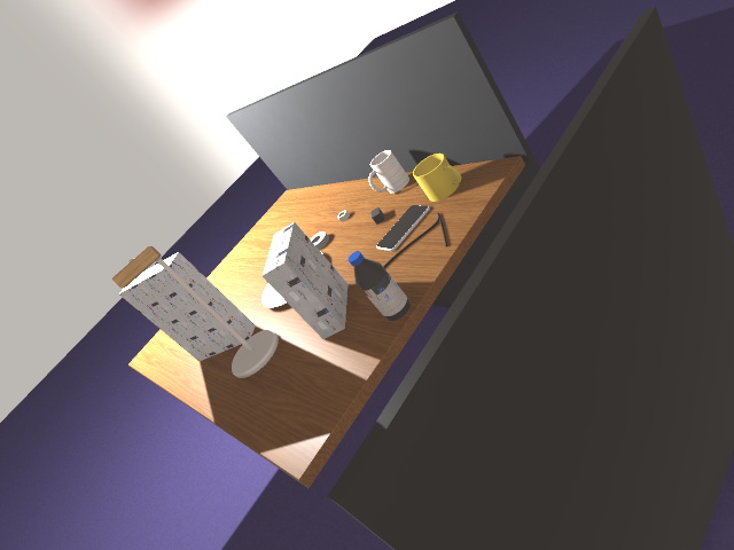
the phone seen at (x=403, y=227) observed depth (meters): 1.36
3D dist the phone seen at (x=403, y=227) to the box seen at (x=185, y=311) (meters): 0.60
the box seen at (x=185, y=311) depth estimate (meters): 1.39
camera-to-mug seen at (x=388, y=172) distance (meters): 1.51
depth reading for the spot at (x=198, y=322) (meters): 1.41
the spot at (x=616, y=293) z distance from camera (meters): 0.85
